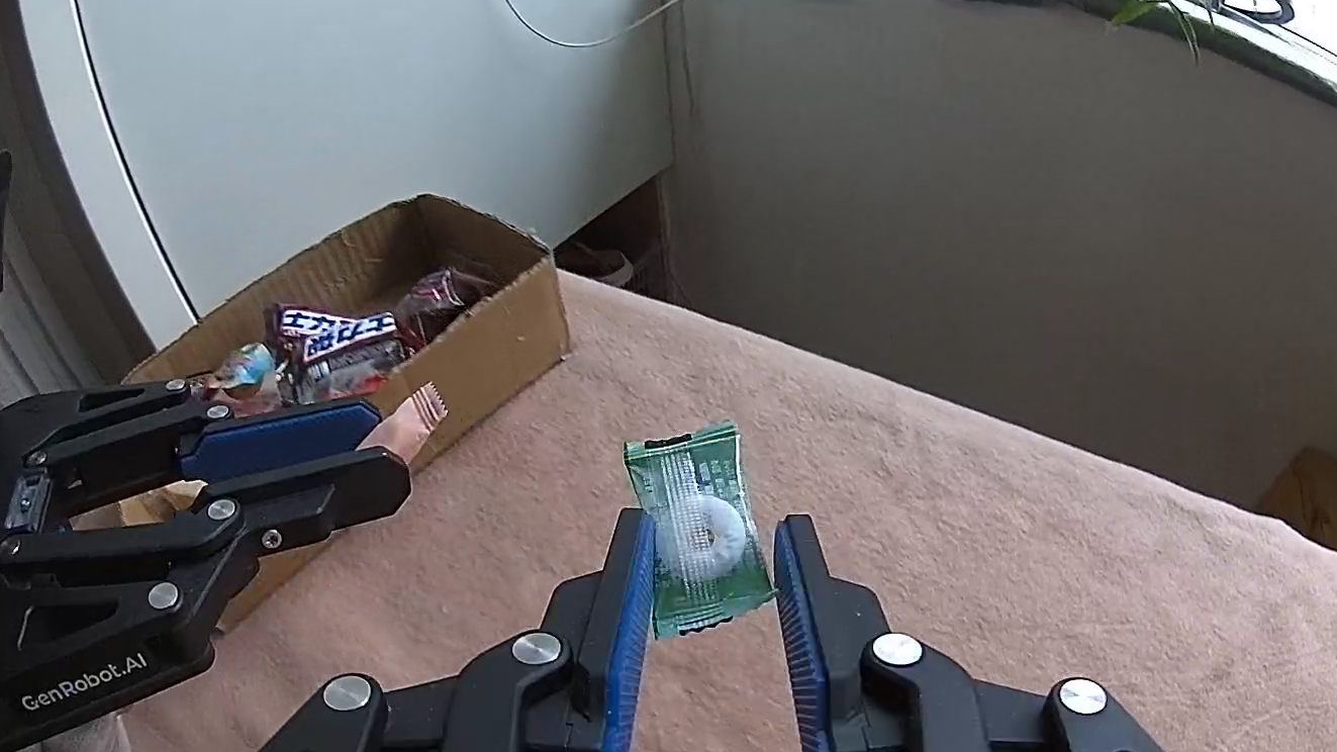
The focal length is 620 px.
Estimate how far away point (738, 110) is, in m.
0.728
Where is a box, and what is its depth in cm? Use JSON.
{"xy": [509, 339], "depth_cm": 29.9}
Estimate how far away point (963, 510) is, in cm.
25.6
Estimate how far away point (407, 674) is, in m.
0.207
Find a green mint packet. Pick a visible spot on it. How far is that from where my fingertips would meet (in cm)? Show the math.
Where the fingertips would meet: at (713, 545), depth ≈ 12.9 cm
Green mint packet: at (689, 480), depth ≈ 13.1 cm
Forward = object depth − fingertip depth = 13.1 − 12.9 = 0.2 cm
Right of the fingertips ≈ -0.5 cm
Down from the fingertips ≈ -1.4 cm
Straight-line distance = √(forward² + right² + down²) = √(0.2² + (-0.5)² + (-1.4)²) = 1.5 cm
